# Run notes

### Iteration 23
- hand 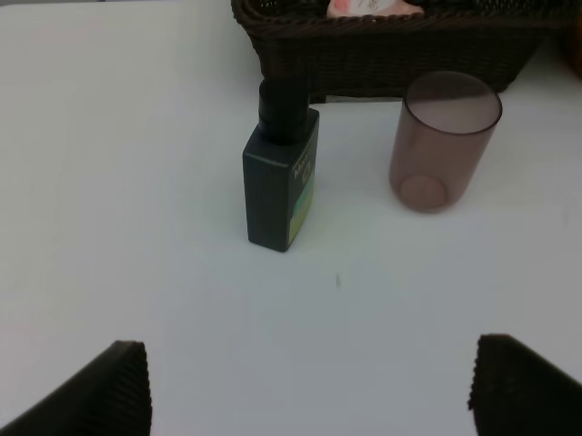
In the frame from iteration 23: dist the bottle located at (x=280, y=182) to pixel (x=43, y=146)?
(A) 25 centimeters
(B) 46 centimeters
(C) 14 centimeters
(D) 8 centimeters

A

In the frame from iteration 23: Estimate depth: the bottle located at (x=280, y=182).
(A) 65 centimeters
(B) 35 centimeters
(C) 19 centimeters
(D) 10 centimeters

B


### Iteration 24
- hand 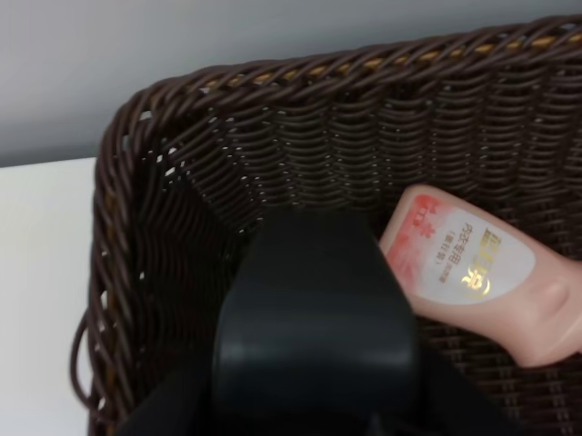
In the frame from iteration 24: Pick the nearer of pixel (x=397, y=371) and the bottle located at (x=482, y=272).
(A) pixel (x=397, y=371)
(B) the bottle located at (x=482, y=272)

A

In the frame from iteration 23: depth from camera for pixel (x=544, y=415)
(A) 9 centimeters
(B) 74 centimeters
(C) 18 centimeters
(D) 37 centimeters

A

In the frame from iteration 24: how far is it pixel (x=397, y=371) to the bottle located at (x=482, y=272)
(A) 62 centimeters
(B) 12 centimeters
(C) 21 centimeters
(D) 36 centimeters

B

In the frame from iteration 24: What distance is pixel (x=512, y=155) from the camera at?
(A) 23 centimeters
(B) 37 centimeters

A

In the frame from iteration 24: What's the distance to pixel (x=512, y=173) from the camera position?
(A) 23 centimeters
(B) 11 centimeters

A

